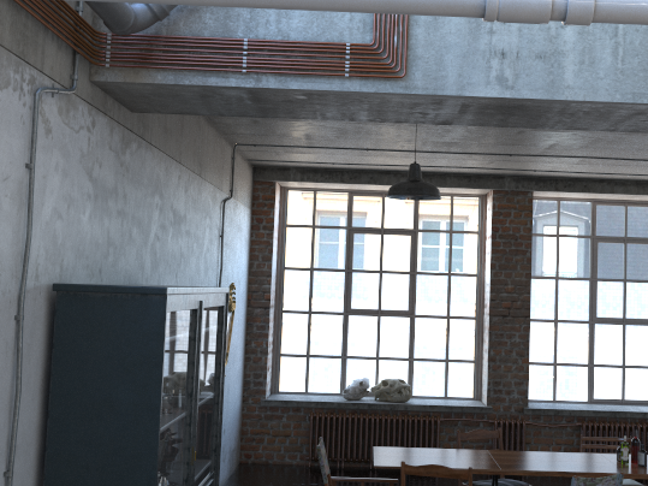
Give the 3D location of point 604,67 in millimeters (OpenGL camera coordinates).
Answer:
(1588, 991, -5910)

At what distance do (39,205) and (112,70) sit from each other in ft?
3.63

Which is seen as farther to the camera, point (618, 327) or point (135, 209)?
point (618, 327)

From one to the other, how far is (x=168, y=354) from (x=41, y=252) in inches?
34.7

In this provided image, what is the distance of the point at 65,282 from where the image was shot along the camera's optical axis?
579 cm

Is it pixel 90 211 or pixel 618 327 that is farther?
pixel 618 327

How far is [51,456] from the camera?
17.8ft

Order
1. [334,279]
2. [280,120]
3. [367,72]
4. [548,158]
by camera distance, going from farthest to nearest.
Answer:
1. [334,279]
2. [548,158]
3. [280,120]
4. [367,72]

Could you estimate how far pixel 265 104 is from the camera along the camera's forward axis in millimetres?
6533

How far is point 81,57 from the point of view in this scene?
585 cm

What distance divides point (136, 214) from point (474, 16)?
4933 millimetres

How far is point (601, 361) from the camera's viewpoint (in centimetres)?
1484

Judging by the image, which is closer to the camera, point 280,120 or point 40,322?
point 40,322

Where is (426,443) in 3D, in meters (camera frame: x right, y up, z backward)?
(1.33, -2.59, -13.92)

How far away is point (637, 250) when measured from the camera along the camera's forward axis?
14.9m

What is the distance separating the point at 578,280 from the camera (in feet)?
48.9

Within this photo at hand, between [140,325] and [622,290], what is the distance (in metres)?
10.8

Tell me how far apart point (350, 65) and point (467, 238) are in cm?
930

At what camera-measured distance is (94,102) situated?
243 inches

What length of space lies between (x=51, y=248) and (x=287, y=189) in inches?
381

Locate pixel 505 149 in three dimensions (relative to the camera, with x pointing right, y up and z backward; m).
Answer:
(2.00, 1.02, -11.60)

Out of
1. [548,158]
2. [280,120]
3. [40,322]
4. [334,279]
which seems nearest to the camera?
[40,322]

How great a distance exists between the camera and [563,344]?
14.9 meters
